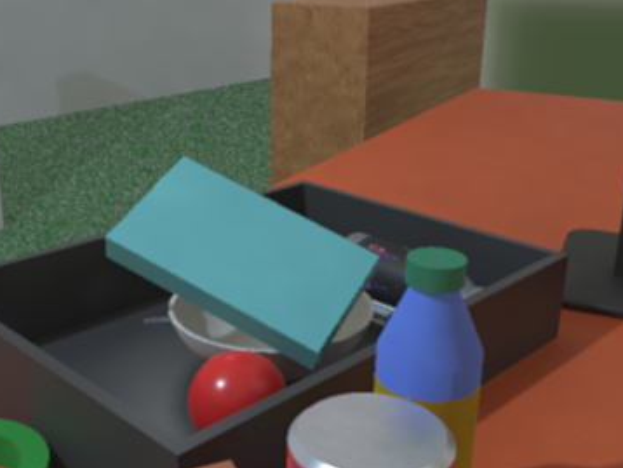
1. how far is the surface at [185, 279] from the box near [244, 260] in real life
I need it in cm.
Roughly 4.4 centimeters
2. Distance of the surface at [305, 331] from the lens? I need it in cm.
Roughly 54.8 centimeters
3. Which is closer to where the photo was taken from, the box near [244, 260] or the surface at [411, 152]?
The box near [244, 260]
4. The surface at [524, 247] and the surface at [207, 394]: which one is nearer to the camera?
The surface at [207, 394]
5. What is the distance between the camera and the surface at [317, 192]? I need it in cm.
Roughly 85.1 centimeters
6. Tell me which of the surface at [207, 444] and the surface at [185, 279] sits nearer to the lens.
The surface at [207, 444]
